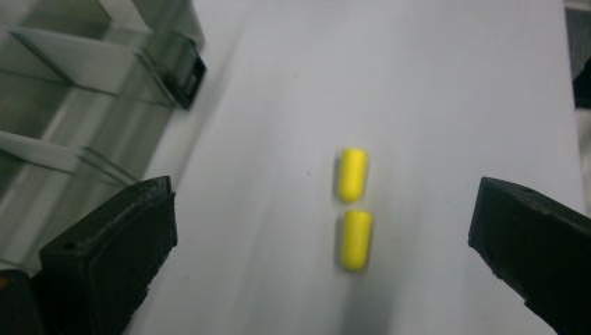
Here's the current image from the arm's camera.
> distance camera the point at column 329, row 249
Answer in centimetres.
13.9 centimetres
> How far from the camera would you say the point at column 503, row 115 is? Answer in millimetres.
163 millimetres
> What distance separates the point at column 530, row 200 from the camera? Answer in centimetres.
7.2 centimetres
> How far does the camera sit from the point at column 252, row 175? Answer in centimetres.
15.3 centimetres
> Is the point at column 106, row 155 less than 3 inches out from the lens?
No
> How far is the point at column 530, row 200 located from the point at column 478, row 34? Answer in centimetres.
15.3 centimetres
